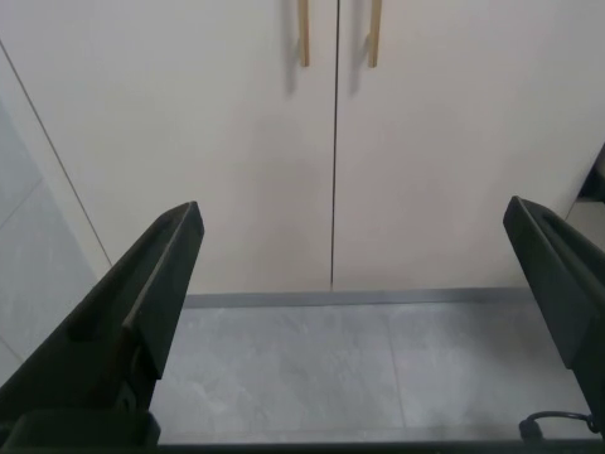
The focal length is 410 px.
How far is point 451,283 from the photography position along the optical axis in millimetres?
837

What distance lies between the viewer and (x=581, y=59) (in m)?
0.511

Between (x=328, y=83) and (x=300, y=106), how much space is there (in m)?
0.048

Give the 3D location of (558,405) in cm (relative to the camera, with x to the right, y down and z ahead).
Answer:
(51.5, 35.8, 77.7)

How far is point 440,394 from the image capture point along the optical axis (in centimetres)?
80.2

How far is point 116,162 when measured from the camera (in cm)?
60.6

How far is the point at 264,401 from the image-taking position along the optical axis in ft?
2.641

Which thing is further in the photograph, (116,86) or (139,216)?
(139,216)

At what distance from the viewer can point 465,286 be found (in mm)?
847

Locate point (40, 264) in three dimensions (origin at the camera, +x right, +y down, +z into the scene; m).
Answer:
(-0.374, 0.053, 0.603)

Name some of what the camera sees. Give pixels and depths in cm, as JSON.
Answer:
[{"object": "closed cabinet doors", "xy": [327, 139], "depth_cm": 59.2}]

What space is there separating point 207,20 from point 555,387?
2.980 feet

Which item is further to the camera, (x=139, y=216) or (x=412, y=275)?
(x=412, y=275)

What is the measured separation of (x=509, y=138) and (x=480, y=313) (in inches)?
18.84

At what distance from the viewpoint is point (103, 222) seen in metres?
0.684

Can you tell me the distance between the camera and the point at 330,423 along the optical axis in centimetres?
77.3

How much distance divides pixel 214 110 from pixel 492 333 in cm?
74.5

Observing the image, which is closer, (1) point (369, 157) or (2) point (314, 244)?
(1) point (369, 157)
